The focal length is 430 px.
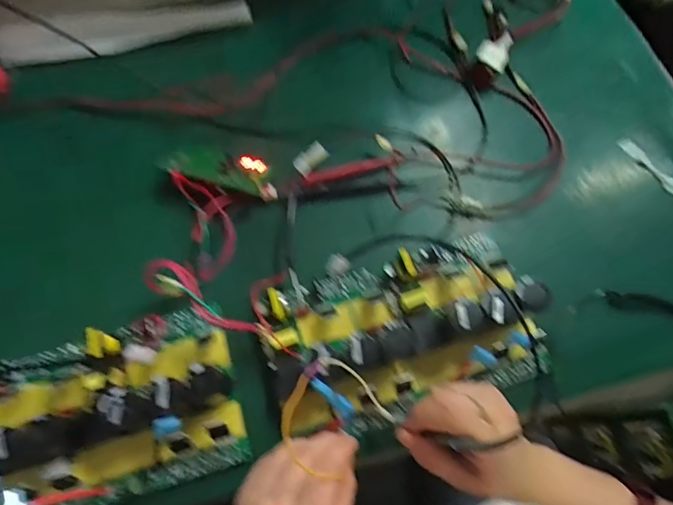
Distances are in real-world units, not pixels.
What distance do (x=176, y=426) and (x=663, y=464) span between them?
2.467 ft

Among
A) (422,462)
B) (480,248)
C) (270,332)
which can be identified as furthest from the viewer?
(480,248)

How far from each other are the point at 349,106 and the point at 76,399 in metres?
0.400

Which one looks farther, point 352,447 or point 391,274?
point 391,274

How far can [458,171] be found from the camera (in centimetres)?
45.2

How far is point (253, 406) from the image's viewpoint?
1.228 feet

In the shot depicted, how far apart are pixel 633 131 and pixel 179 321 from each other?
50.8cm

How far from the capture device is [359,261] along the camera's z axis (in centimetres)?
42.3

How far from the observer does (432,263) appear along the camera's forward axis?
1.352 feet

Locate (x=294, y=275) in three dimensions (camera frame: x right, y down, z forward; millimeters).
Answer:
(-39, 22, 403)

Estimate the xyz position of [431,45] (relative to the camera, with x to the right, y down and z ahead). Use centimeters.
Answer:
(11.2, -24.6, 50.7)

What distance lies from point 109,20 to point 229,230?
1.034 ft

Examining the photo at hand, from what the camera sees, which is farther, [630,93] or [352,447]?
[630,93]

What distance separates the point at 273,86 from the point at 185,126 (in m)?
0.113

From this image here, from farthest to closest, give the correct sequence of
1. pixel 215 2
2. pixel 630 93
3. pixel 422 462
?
pixel 215 2, pixel 630 93, pixel 422 462

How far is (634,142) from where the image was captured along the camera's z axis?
0.458 metres

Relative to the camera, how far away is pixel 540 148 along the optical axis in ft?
1.502

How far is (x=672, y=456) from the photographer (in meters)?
0.672

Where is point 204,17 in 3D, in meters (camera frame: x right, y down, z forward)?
(-0.163, -0.290, 0.529)

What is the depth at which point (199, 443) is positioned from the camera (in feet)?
1.154

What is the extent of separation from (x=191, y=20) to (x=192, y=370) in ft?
1.418

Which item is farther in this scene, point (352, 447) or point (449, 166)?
point (449, 166)

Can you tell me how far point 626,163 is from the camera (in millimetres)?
450
